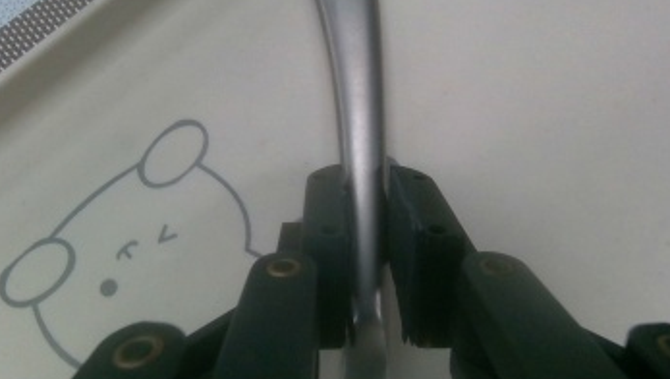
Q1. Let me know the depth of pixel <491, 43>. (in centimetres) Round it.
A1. I'd estimate 12 cm.

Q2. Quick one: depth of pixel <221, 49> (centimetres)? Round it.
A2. Around 12 cm.

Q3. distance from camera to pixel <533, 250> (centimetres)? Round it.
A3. About 12 cm.

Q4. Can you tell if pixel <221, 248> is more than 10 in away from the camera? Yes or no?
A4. no

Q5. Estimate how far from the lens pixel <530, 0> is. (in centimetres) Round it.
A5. The camera is 12 cm from pixel <530, 0>.

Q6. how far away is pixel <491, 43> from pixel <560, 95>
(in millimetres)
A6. About 25 mm.

